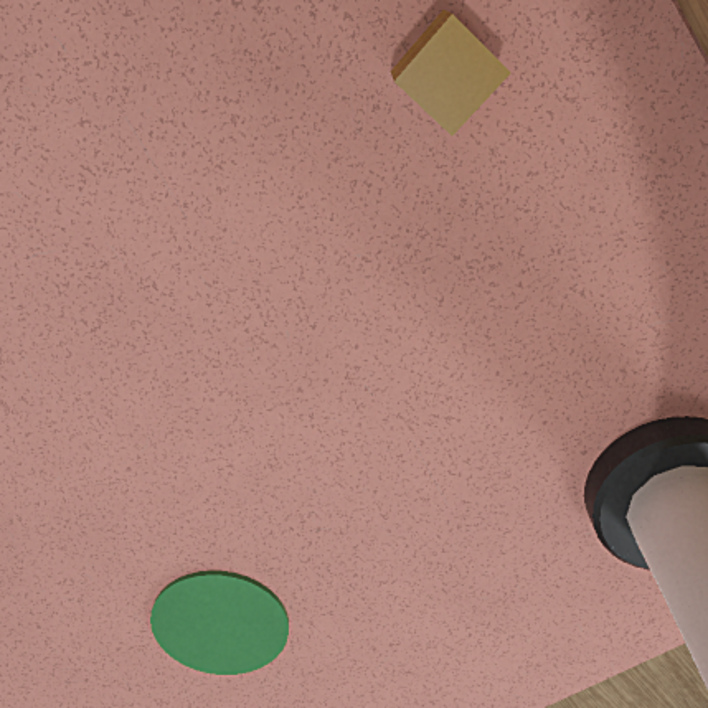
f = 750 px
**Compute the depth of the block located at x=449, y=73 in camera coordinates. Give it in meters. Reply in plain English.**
The block located at x=449, y=73 sits about 0.28m away.

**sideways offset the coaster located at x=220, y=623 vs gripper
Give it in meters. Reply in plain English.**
It's 0.09m left.

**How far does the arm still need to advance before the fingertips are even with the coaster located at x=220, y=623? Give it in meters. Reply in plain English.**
Roughly 0.25m.

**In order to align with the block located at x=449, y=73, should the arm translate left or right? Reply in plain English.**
It's right for the block located at x=449, y=73.

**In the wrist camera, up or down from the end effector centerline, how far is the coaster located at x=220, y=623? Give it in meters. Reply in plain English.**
Around 0.31m down, I think.

